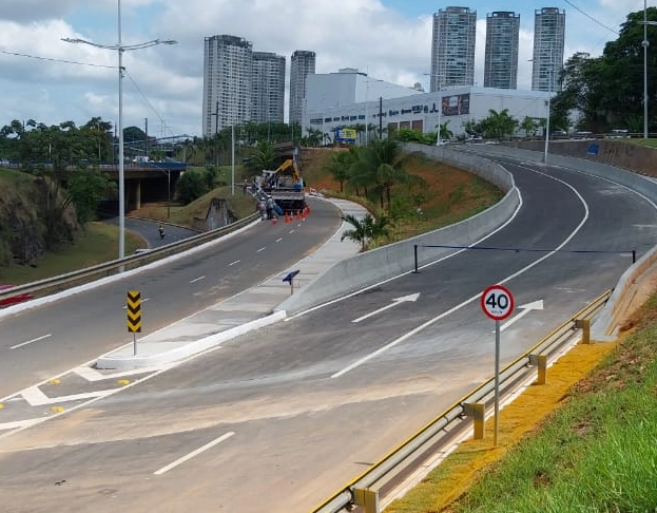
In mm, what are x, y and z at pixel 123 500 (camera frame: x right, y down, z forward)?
(-3018, 3595, 12565)

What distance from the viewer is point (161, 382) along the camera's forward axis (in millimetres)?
19639

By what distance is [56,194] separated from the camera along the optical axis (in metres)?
77.2

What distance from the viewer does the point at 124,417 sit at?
1693 cm

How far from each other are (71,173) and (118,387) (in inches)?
2443

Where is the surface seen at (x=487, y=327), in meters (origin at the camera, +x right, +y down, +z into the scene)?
(4.48, 1.99, 23.47)

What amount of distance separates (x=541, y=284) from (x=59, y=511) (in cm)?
2030

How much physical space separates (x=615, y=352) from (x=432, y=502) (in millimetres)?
5844

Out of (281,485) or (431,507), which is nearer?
(431,507)

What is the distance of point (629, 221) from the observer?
42.0 meters

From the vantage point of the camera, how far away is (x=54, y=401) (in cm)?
1816

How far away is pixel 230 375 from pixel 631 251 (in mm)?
20580

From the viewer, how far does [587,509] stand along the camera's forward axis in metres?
6.10

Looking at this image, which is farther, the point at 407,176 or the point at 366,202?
the point at 366,202

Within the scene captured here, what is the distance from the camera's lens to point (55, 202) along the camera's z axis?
7738 centimetres

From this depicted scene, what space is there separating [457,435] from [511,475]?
219 inches

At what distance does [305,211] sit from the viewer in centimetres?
6354

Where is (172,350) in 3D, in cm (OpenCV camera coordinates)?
(-400, 241, 2157)

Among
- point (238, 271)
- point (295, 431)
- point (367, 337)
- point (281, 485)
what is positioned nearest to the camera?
point (281, 485)

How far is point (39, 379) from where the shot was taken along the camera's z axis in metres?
19.9

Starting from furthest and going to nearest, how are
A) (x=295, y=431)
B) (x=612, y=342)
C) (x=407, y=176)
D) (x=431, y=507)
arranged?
(x=407, y=176), (x=612, y=342), (x=295, y=431), (x=431, y=507)

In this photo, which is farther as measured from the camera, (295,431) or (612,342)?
(612,342)

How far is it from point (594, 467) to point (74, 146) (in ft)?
243
